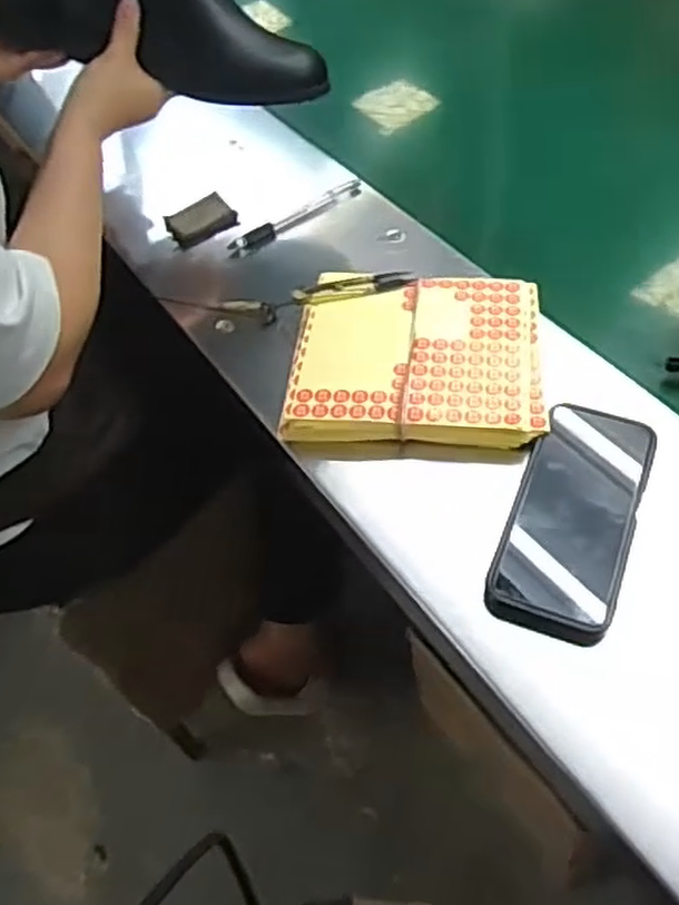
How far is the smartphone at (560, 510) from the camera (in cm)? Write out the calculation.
Edge pixels: (604, 413), (538, 632)
Actual span parallel to the image plane ≈ 15.4 cm
Apparent span = √((604 - 538)² + (632 - 413)²) = 229 px
Focal length ≈ 810 px
Depth = focal length × actual span / apparent span = 810 × 15.4 / 229 = 54.5 cm
